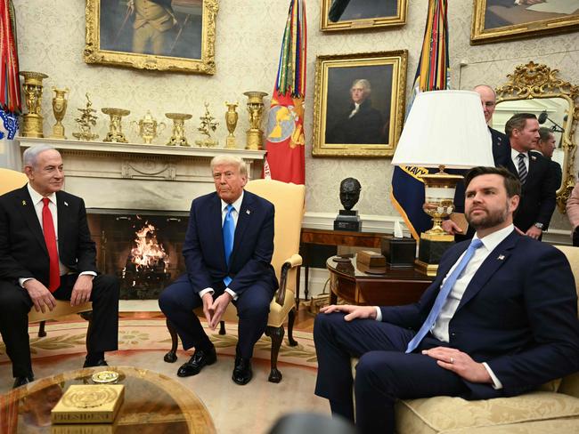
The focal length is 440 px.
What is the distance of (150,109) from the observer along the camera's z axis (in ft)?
16.9

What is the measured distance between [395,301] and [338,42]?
3.70 meters

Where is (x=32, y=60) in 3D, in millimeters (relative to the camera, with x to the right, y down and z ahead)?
(-2885, -1755, 4906)

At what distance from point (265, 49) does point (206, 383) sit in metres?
3.94

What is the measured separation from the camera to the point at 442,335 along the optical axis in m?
1.90

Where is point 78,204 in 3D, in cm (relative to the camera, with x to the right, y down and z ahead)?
(-149, -8, 308)

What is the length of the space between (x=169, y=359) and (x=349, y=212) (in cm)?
240

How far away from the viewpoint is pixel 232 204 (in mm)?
3141

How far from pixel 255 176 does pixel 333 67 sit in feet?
5.16

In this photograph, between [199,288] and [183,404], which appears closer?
[183,404]

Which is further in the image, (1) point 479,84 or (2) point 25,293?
(1) point 479,84

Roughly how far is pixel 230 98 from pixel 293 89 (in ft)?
2.83

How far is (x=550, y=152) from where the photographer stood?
4.10 m

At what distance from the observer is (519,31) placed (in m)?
4.26

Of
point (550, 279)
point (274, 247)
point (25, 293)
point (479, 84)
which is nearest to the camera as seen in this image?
point (550, 279)

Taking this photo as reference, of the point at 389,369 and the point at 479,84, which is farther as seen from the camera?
the point at 479,84

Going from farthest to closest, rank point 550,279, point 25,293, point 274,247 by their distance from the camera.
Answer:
point 274,247 → point 25,293 → point 550,279

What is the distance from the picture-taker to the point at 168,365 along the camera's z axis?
3.10m

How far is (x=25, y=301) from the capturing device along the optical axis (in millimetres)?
2580

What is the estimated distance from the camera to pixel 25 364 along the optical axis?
8.55ft

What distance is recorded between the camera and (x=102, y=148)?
4742 millimetres

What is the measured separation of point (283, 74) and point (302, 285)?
8.16 ft

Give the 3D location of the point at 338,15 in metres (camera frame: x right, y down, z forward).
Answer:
(0.25, -1.06, 2.29)
